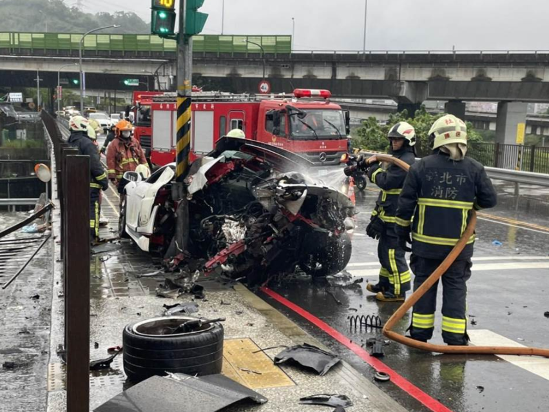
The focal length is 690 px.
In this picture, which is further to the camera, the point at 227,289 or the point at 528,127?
the point at 528,127

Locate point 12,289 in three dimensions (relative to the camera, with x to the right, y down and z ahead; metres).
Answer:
(-3.51, 1.12, 9.26)

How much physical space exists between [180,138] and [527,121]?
7544 centimetres

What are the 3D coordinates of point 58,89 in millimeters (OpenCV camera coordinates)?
(-19904, -10738, 63627)

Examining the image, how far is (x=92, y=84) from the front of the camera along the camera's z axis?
72.8m

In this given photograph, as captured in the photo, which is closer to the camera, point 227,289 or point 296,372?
point 296,372

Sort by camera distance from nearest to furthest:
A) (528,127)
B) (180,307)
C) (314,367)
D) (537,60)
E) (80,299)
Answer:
(80,299), (314,367), (180,307), (537,60), (528,127)

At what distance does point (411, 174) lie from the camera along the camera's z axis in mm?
6189

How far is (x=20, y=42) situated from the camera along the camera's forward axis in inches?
2433

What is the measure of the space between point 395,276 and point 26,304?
14.6 ft

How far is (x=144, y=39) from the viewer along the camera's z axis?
57.2 m

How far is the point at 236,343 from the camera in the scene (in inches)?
234

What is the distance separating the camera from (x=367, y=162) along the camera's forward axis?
7.50m

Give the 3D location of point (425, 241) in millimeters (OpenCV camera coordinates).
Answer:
(1339, 314, 6139)

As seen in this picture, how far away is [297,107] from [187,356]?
45.0 feet

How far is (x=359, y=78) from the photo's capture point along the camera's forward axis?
153 feet

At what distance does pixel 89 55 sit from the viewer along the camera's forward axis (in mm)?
58740

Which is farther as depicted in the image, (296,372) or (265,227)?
(265,227)

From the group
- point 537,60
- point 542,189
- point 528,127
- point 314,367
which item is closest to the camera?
point 314,367

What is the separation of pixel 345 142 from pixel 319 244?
1064 centimetres

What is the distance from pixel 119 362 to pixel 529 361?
3.39 meters

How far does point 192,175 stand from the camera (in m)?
9.09

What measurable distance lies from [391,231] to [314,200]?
94 cm
